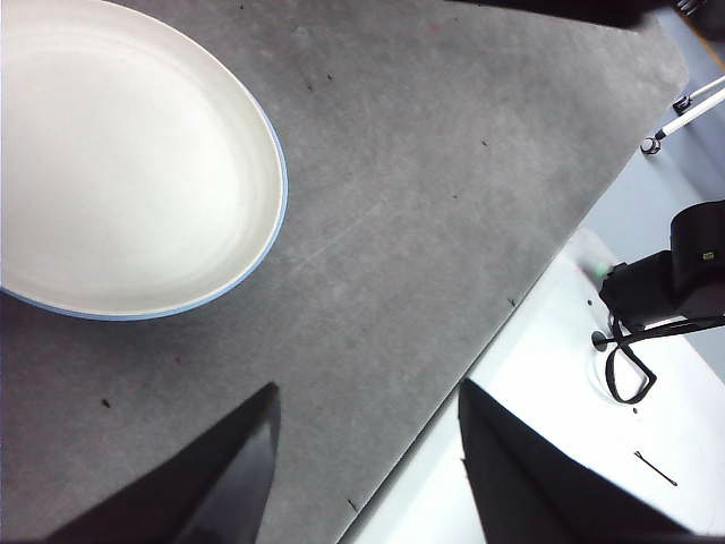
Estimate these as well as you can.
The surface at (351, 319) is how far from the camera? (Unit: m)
0.369

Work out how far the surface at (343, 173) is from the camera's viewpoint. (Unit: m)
0.407

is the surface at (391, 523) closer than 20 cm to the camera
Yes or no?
no

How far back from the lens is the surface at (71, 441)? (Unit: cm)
26.6

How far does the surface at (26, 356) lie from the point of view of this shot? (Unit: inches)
10.6

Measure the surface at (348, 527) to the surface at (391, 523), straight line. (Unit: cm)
3.1

